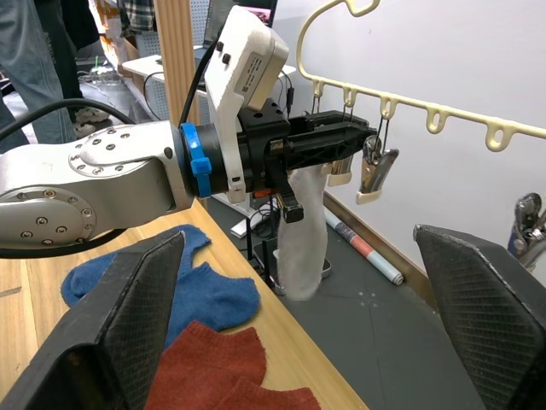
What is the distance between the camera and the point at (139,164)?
around 7.5 in

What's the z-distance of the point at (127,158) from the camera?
around 7.6 in

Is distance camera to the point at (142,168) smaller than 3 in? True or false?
false

